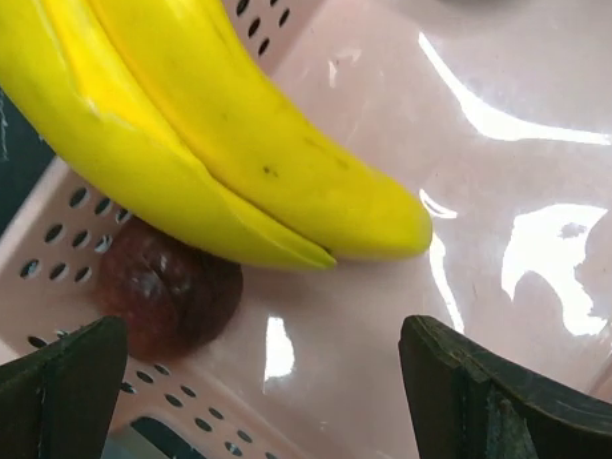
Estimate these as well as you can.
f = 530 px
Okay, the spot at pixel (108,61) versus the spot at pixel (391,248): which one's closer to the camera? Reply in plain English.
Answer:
Out of the spot at pixel (108,61) and the spot at pixel (391,248), closest to the camera is the spot at pixel (108,61).
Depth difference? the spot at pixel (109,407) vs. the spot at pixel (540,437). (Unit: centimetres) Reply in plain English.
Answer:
The depth of the spot at pixel (109,407) exceeds that of the spot at pixel (540,437) by 6.1 centimetres.
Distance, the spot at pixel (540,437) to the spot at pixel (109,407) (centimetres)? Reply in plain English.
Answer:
As the crow flies, the spot at pixel (540,437) to the spot at pixel (109,407) is 10.3 centimetres.
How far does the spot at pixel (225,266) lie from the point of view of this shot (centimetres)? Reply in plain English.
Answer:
The camera is separated from the spot at pixel (225,266) by 20.0 centimetres.
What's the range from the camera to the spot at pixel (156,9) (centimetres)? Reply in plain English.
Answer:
The distance between the lens and the spot at pixel (156,9) is 10.2 centimetres.
